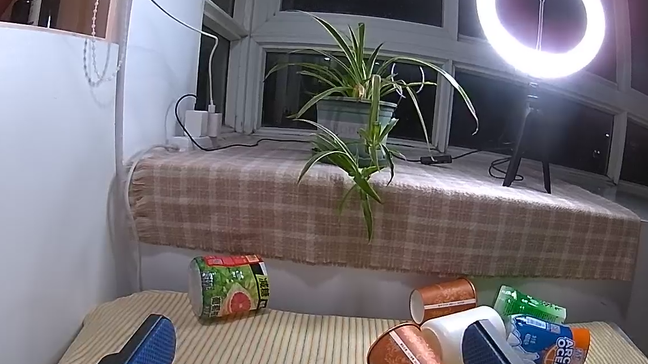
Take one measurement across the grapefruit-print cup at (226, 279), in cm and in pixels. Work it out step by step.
Actual size: about 8.5 cm
Endpoints: (222, 255), (233, 317)
Apparent size = sqrt((233 - 222)^2 + (317 - 255)^2) = 63 px
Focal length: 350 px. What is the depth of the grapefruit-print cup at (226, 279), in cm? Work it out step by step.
Depth = focal length * actual size / apparent size = 350 * 8.5 / 63 = 47.2 cm
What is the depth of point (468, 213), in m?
0.474
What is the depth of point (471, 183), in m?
0.531
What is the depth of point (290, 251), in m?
0.513
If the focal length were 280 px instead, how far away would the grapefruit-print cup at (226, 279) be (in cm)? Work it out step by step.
Depth = focal length * actual size / apparent size = 280 * 8.5 / 63 = 37.8 cm
